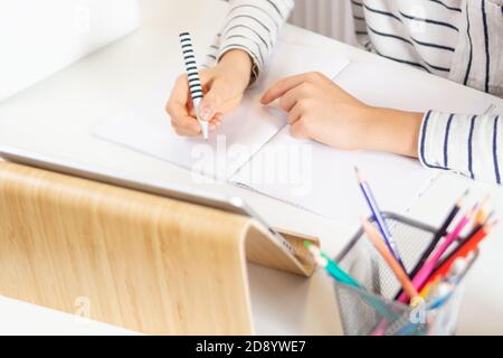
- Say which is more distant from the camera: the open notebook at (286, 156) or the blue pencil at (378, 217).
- the open notebook
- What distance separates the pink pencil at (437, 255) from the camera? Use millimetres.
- 1070 mm
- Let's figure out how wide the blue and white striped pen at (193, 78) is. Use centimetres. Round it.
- 1 cm
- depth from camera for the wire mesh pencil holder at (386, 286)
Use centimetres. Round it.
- 114 cm
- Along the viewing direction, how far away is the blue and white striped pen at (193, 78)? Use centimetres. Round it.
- 137 cm
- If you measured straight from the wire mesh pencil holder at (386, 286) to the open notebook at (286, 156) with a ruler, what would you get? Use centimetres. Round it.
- 24 cm
